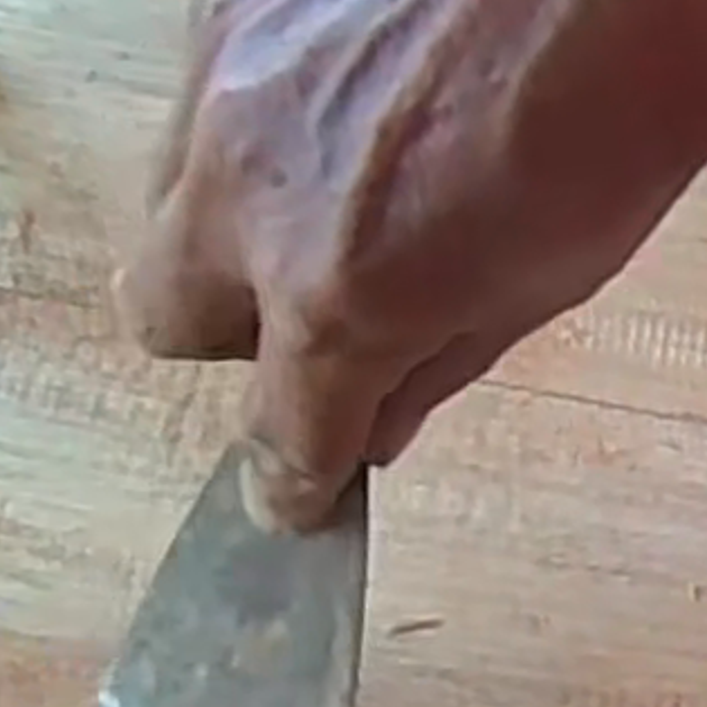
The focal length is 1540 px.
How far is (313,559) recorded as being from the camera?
318 millimetres

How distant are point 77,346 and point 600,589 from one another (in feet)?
0.47

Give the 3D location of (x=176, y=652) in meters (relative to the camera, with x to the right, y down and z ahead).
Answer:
(-0.038, 0.064, 0.337)

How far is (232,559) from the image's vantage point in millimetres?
326

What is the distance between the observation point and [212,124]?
238 millimetres

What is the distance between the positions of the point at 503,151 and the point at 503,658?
16.0 centimetres

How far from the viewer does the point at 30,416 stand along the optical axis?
38.7 cm

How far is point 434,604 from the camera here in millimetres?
354

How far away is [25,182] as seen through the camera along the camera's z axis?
42.2cm

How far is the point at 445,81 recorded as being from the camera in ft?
0.73

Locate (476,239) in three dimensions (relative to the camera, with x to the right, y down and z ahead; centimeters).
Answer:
(1.8, -1.7, 22.6)

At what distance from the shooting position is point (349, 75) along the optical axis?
0.746ft

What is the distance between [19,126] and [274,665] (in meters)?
0.18

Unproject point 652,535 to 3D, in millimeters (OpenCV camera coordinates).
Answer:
(71, 43, 361)

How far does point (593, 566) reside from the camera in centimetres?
35.7

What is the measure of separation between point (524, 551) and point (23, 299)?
14.4 cm
